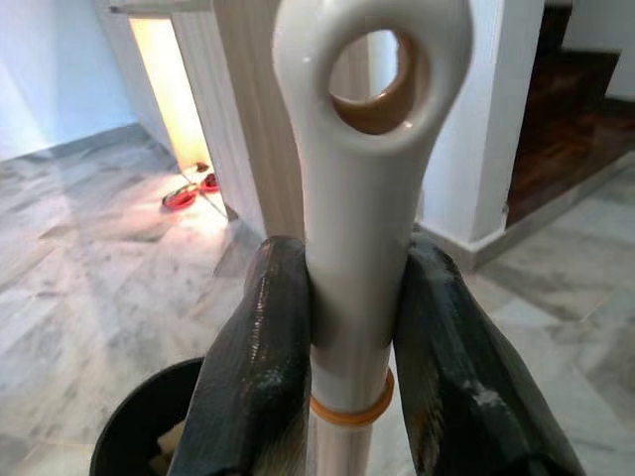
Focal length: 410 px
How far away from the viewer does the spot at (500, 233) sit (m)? 1.177 m
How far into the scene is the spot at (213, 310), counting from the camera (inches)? 46.6 in
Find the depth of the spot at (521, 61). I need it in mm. 902 mm
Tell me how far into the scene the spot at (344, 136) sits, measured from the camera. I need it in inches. 2.4 in
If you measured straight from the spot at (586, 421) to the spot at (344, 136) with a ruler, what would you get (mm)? 1017 mm
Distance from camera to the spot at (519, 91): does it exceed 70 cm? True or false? True
